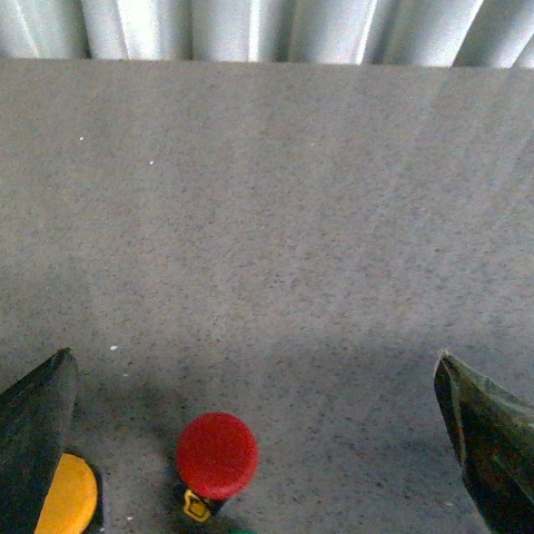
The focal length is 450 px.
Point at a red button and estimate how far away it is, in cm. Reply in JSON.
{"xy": [217, 453], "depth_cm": 19.8}
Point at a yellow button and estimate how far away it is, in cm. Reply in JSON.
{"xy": [70, 495], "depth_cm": 19.1}
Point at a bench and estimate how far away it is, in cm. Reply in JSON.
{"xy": [279, 200], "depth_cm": 41.3}
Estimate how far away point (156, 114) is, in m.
0.49
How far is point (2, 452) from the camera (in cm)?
7.2
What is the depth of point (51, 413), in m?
0.09
